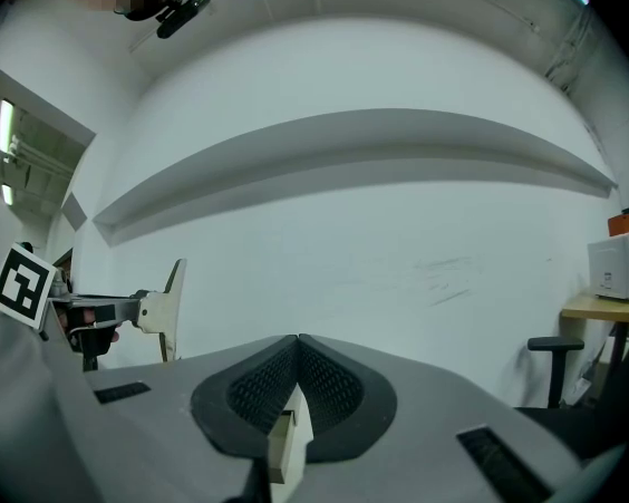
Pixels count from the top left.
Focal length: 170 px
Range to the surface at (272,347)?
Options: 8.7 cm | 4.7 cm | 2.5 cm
8.7 cm
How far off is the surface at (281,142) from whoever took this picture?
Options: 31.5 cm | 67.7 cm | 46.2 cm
46.2 cm
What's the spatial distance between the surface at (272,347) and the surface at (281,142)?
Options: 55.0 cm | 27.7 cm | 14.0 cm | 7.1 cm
55.0 cm
